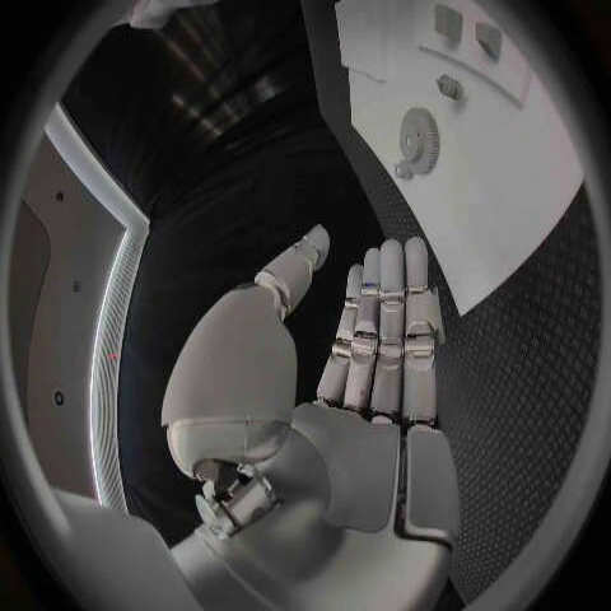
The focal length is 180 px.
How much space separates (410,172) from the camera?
0.170 metres

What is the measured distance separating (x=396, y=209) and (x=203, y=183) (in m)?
1.442

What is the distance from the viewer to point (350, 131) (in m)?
0.365

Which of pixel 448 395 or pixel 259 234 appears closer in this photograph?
pixel 448 395

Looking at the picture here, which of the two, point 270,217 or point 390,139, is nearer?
point 390,139

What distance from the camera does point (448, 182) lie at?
122 millimetres

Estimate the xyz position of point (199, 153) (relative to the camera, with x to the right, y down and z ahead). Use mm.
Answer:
(-827, -924, 966)

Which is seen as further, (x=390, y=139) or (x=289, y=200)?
(x=289, y=200)

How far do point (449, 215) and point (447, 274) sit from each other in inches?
2.20

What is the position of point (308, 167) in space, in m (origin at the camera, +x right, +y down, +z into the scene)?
(0.002, -0.726, 1.005)

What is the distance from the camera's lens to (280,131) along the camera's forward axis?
1.100 meters

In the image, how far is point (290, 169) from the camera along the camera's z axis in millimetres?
1013

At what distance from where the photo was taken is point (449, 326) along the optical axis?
183 mm

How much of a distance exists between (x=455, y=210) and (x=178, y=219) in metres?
1.458

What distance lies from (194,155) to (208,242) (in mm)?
678

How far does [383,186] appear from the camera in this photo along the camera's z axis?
0.290 meters

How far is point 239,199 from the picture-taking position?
98.0cm

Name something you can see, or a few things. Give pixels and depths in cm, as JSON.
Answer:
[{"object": "gear", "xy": [418, 134], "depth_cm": 12.3}]
